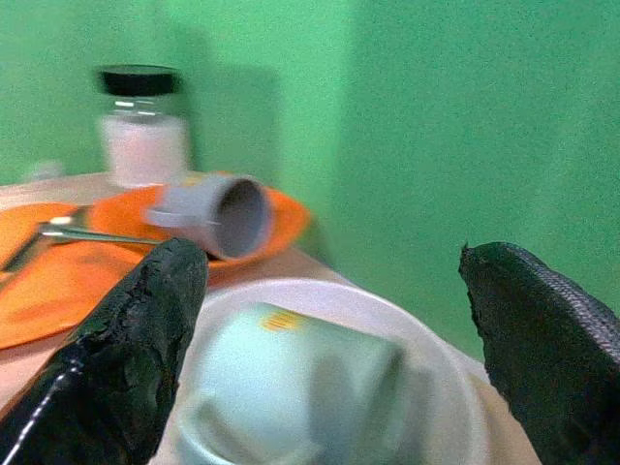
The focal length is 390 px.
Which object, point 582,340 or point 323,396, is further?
point 323,396

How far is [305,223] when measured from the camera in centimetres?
35.1

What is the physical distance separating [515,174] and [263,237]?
0.219 metres

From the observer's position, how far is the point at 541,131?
8.26 inches

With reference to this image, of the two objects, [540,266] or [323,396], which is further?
[323,396]

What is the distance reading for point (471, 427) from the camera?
0.168 m

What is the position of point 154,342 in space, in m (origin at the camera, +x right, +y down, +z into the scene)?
(-0.028, 0.020, 0.069)

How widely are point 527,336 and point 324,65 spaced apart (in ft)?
0.951

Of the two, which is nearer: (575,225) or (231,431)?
(231,431)

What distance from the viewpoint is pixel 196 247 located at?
3.76 inches

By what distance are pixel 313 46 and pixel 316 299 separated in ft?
0.693

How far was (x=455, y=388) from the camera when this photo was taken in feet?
0.617

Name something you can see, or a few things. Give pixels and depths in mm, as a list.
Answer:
- green cup [291, 377]: 152 mm

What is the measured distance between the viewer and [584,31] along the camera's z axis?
7.32 inches

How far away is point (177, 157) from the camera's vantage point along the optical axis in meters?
0.507

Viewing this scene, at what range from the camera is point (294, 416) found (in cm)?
14.0

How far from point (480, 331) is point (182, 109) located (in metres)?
0.499

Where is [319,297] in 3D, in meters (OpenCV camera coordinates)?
(0.006, 0.043, 0.241)
